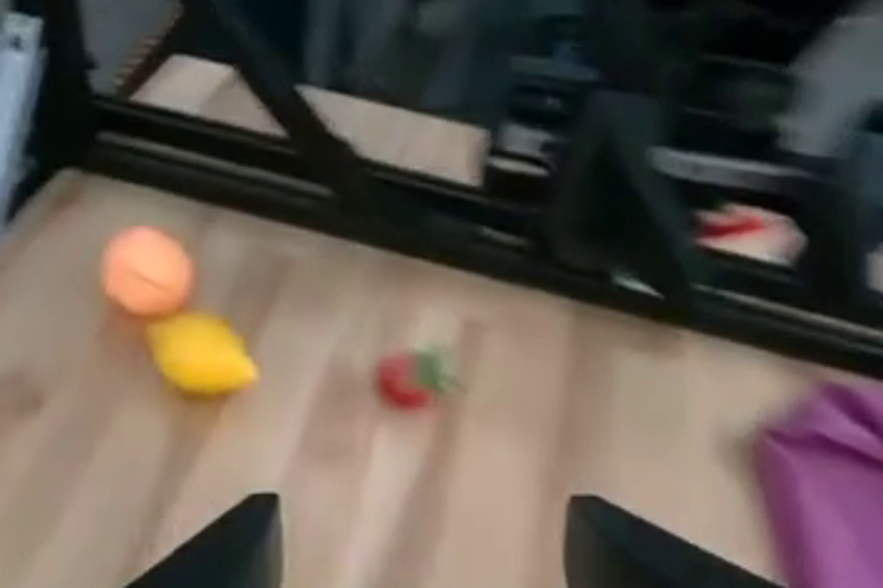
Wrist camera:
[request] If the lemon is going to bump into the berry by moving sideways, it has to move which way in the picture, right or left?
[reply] right
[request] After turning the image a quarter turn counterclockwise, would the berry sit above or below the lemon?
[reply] above
